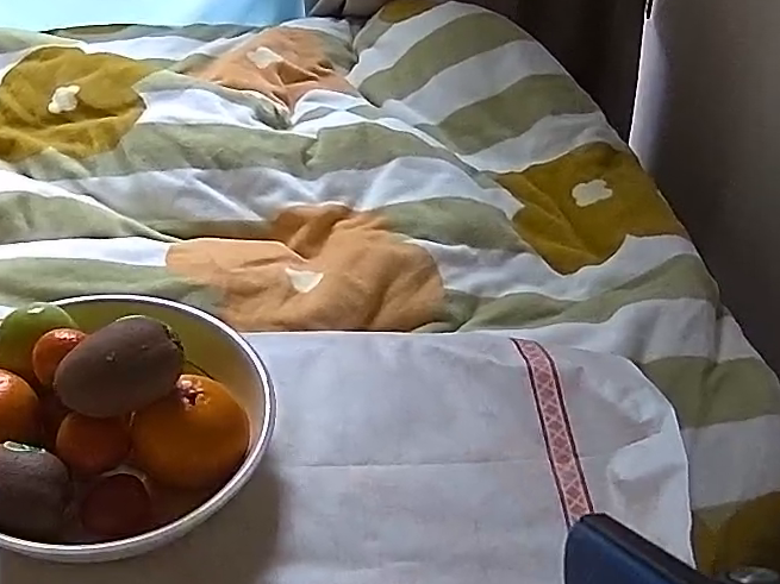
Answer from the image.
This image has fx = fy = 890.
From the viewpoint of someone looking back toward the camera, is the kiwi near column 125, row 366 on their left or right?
right
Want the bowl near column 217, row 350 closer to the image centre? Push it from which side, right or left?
left
